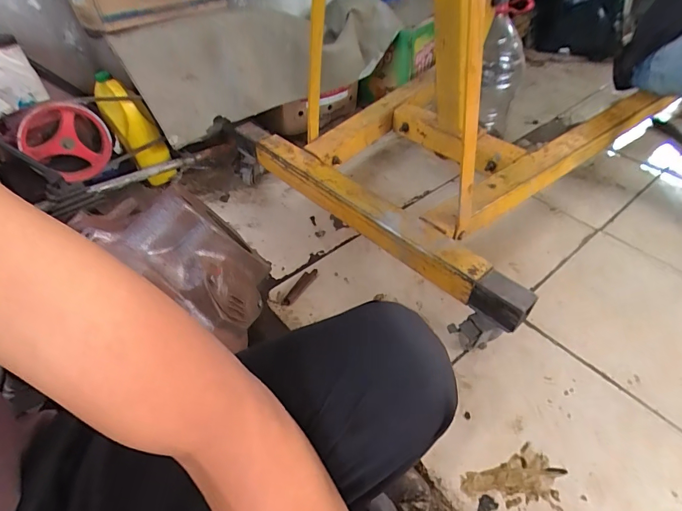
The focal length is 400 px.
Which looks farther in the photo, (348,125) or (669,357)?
(348,125)

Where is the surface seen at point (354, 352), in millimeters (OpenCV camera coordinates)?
(10, 70, 291)

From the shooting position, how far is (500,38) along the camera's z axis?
1.077 m

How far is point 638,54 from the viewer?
122.7 cm

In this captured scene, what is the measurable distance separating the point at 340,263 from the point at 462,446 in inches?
18.76

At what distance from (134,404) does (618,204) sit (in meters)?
1.302

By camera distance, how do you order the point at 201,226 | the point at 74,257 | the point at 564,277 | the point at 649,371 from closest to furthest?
1. the point at 74,257
2. the point at 201,226
3. the point at 649,371
4. the point at 564,277

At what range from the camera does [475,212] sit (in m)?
0.869

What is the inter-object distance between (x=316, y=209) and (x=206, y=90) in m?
0.437

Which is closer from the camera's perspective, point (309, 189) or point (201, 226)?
point (201, 226)

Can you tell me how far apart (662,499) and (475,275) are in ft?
1.481

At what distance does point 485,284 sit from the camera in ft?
2.471

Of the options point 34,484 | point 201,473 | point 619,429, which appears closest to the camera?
point 201,473

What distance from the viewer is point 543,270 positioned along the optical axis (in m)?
0.995

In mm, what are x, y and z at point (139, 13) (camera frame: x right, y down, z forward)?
(-538, -646, 1072)

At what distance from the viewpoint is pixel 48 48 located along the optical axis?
1076 mm

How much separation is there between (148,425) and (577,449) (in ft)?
2.438

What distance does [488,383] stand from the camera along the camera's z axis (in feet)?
2.551

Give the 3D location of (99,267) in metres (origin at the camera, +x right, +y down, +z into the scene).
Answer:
(-0.125, 0.006, 0.207)

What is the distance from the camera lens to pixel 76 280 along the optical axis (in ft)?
0.632

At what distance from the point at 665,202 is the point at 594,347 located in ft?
1.984

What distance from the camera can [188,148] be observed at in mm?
1163

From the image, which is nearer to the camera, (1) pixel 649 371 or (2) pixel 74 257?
(2) pixel 74 257
